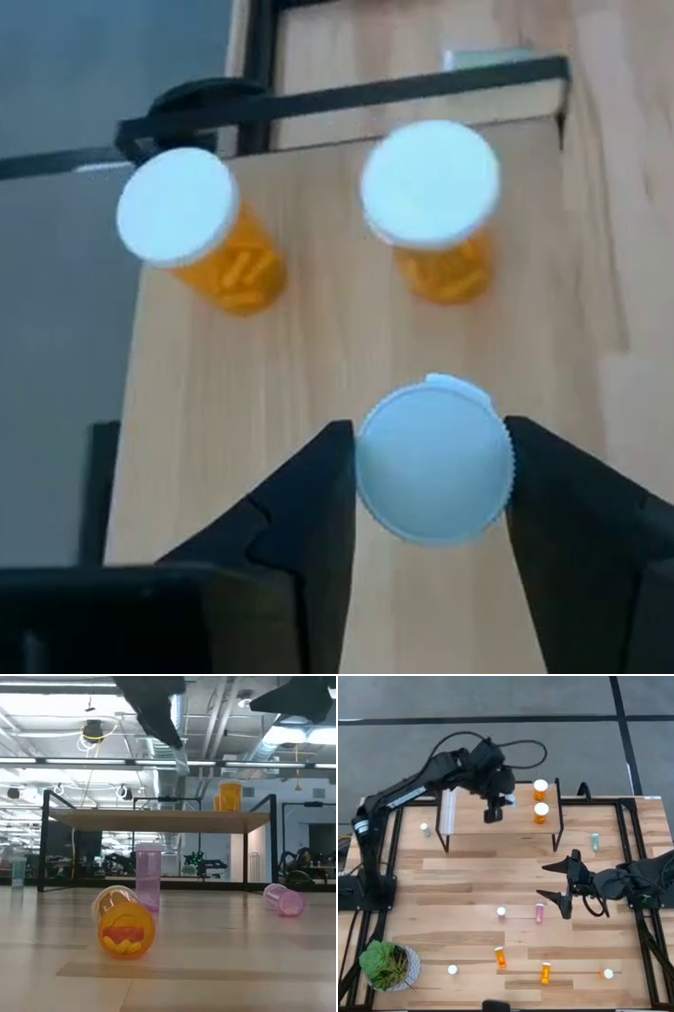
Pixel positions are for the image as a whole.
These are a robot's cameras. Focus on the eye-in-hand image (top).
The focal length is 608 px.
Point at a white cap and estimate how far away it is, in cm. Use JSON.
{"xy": [371, 474], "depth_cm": 10.0}
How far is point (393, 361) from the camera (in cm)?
24.6
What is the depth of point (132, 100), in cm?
153.9
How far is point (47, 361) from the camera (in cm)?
135.3
